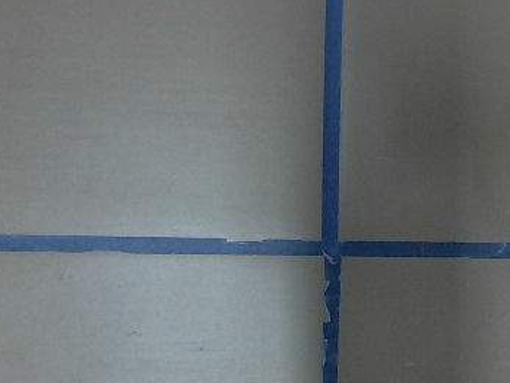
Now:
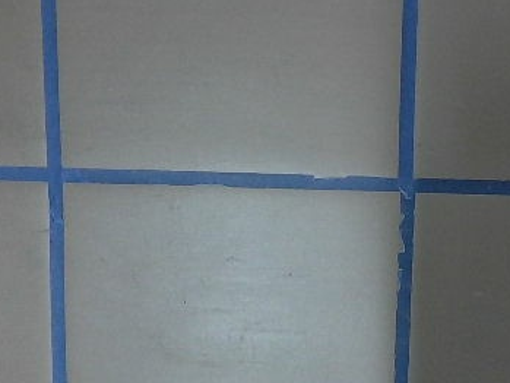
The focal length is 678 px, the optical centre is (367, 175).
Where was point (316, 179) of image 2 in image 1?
[229, 242]
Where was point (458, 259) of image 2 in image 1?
[388, 327]
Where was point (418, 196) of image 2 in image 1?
[344, 260]
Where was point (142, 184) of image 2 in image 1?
[26, 252]
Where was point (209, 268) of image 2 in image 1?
[107, 344]
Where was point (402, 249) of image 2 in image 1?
[327, 318]
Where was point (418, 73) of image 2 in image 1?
[343, 125]
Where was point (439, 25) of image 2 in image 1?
[365, 72]
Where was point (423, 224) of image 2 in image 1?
[349, 290]
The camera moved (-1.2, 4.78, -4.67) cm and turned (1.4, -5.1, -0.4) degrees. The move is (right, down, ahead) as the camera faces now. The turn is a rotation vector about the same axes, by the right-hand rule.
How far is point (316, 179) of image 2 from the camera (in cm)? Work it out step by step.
In image 1: (229, 242)
Lens distortion: small
Corrected for the turn = (229, 242) rotated by (-1.4, 5.1, 0.4) degrees = (290, 257)
Shift in y = 257 - 179 = 78 px
Pixels from centre = 257 - 175 = 82 px
Depth = (focal length * move down - pixels from centre * move ahead) / shift = (678 * 4.78 - 82 * (-4.67)) / 78 = (3240.84 - (-382.94)) / 78 = 3623.78 / 78 = 46.5 cm
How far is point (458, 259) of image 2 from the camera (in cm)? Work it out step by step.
In image 1: (388, 327)
Lens distortion: small
Corrected for the turn = (388, 327) rotated by (-1.4, 5.1, 0.4) degrees = (448, 346)
Shift in y = 346 - 259 = 87 px
Pixels from centre = 346 - 175 = 171 px
Depth = (focal length * move down - pixels from centre * move ahead) / shift = (678 * 4.78 - 171 * (-4.67)) / 87 = (3240.84 - (-798.57)) / 87 = 4039.41 / 87 = 46.4 cm
